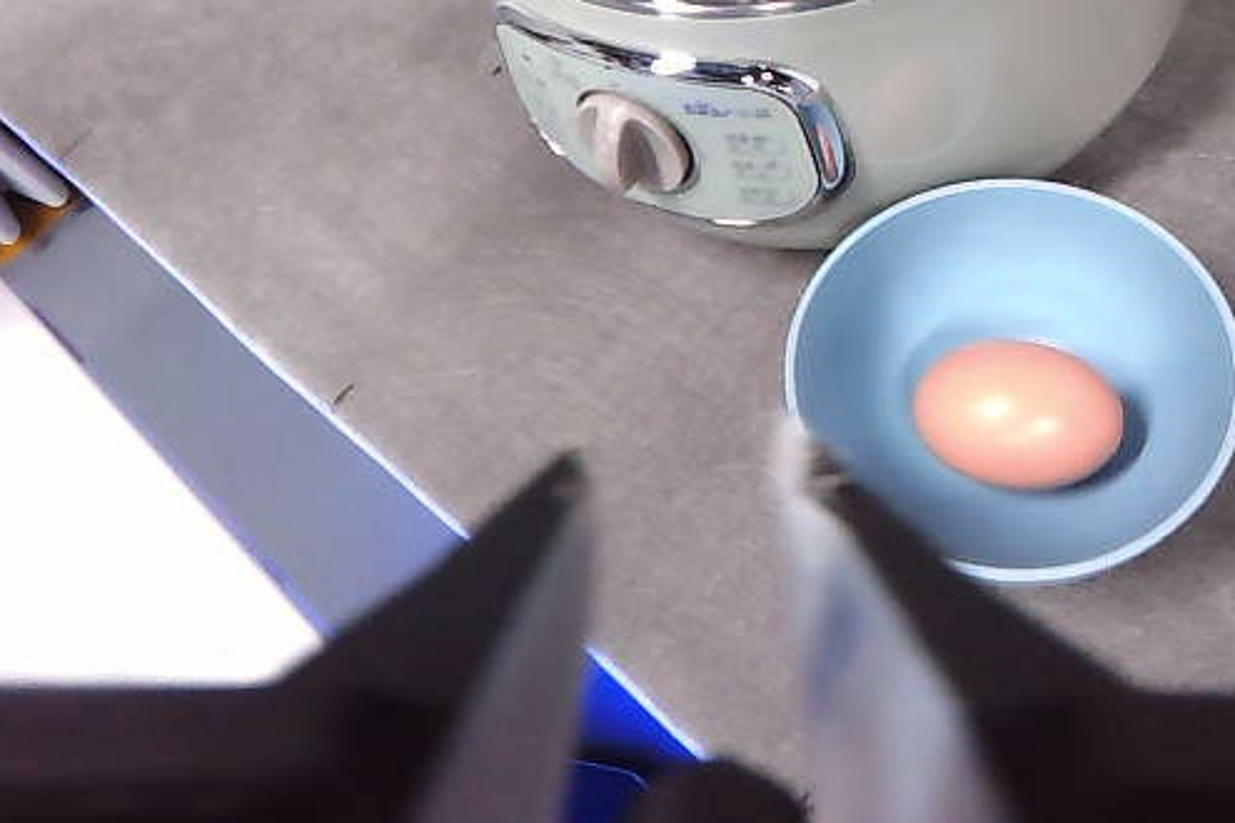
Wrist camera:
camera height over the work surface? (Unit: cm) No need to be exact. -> around 34 centimeters
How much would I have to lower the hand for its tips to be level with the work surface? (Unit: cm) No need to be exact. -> around 22 centimeters
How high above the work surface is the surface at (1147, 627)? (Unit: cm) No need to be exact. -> around 0 centimeters
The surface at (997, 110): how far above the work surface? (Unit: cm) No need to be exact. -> around 7 centimeters
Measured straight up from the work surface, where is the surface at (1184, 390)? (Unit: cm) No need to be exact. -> around 3 centimeters
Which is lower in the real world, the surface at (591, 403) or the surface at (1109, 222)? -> the surface at (591, 403)
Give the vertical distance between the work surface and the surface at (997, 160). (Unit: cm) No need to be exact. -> around 5 centimeters
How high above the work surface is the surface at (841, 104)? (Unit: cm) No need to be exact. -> around 10 centimeters
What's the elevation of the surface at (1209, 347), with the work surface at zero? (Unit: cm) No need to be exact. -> around 5 centimeters
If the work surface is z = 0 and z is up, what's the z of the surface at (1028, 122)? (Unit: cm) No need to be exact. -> around 6 centimeters
